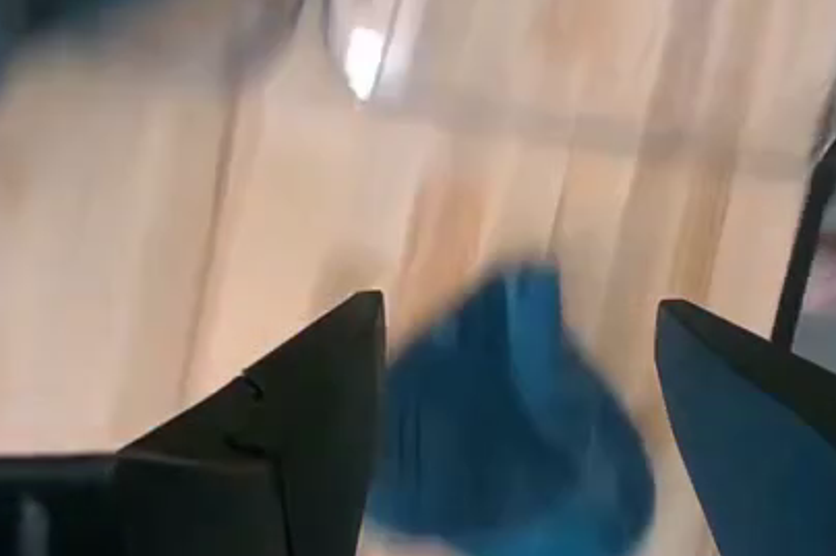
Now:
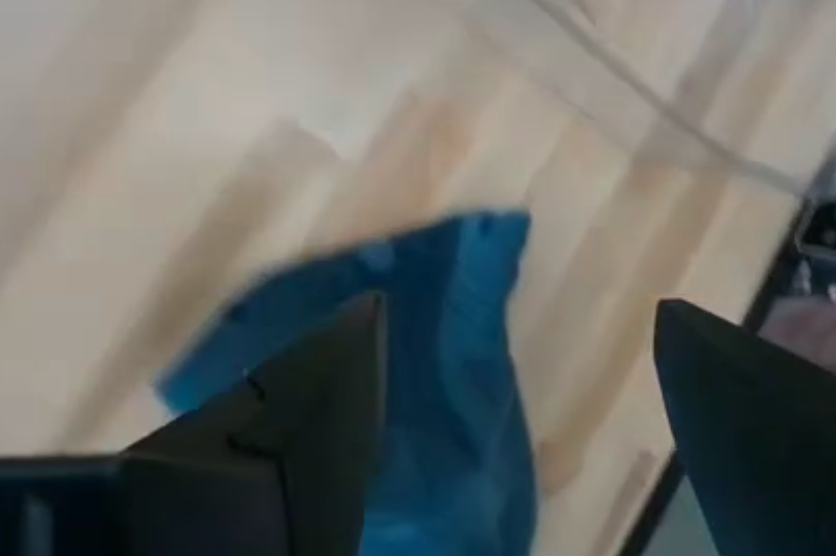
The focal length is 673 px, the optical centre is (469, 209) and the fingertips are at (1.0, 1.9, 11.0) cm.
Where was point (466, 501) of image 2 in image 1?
[582, 501]
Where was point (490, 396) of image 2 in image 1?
[576, 412]
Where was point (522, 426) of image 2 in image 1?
[615, 412]
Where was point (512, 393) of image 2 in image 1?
[596, 393]
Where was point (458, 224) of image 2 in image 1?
[501, 282]
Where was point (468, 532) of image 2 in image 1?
[593, 520]
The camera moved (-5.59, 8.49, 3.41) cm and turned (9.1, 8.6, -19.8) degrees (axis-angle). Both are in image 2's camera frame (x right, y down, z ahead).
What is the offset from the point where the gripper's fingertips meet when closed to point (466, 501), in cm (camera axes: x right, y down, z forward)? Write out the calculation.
In image 1: (582, 501)
Lens distortion: small
Corrected for the turn = (582, 501) rotated by (-9.1, -8.6, 19.8) degrees = (354, 642)
Parallax in y = 642 - 501 = 141 px
Pixels from centre = 642 - 209 = 433 px
Depth = (focal length * move down - pixels from centre * move ahead) / parallax = (673 * 8.49 - 433 * 3.41) / 141 = (5713.77 - 1476.53) / 141 = 4237.24 / 141 = 30.1 cm
Right of the camera = (x - centre x) * depth / focal length = (466 - 469) * 30.1 / 673 = -0.1 cm
Down from the camera = (y - centre y) * depth / focal length = (501 - 209) * 30.1 / 673 = 13.1 cm
Offset = (right, down, depth) - fingertips = (-0.1, 13.1, 30.1) - (1.0, 1.9, 11.0) = (-1.1, 11.2, 19.1) cm
Would closing now pinch that exact spot? no
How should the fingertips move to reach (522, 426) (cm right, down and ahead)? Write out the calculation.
In image 1: (615, 412)
Lens distortion: small
Corrected for the turn = (615, 412) rotated by (-9.1, -8.6, 19.8) degrees = (420, 553)
Parallax in y = 553 - 426 = 127 px
Pixels from centre = 553 - 209 = 344 px
Depth = (focal length * move down - pixels from centre * move ahead) / parallax = (673 * 8.49 - 344 * 3.41) / 127 = (5713.77 - 1173.04) / 127 = 4540.73 / 127 = 35.8 cm
Right of the camera = (x - centre x) * depth / focal length = (522 - 469) * 35.8 / 673 = 2.8 cm
Down from the camera = (y - centre y) * depth / focal length = (426 - 209) * 35.8 / 673 = 11.5 cm
Offset = (right, down, depth) - fingertips = (2.8, 11.5, 35.8) - (1.0, 1.9, 11.0) = (1.8, 9.6, 24.8) cm
Would closing now pinch that exact spot? no
